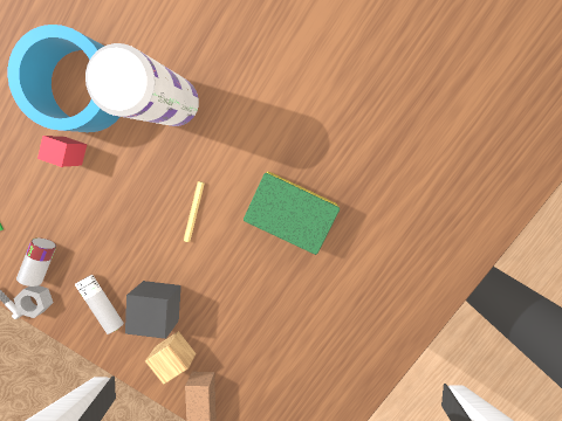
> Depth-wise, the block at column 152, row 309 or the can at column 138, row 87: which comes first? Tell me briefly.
The can is nearer.
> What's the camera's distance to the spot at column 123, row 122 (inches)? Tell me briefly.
It's roughly 16.5 inches from the lens.
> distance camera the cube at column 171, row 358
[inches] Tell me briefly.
I'd estimate 16.7 inches.
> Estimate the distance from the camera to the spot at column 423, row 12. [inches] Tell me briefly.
It's 15.2 inches away.
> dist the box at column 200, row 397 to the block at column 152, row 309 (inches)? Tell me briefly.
Roughly 4.8 inches.
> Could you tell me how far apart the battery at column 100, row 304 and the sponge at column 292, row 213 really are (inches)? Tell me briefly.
Close to 9.8 inches.
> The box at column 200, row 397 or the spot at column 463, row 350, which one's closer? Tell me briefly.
The box at column 200, row 397 is the nearer one.
